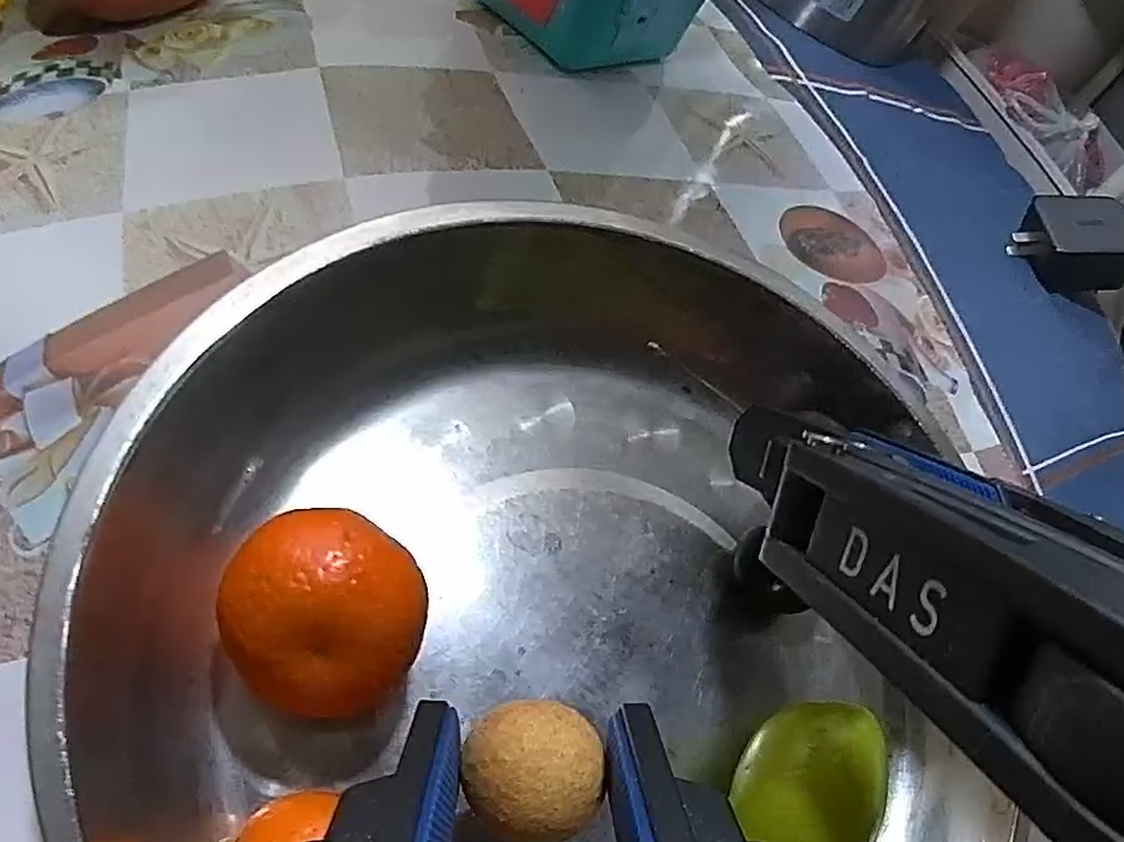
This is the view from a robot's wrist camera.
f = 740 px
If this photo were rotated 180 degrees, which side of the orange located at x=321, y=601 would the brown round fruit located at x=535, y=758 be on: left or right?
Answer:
left
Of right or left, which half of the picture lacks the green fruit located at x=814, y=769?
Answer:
left
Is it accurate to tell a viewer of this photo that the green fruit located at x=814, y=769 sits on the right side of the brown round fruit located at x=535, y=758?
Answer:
yes
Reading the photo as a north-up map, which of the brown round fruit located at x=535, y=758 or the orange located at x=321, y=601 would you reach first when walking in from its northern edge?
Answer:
the orange
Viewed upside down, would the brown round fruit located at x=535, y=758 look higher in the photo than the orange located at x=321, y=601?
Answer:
yes
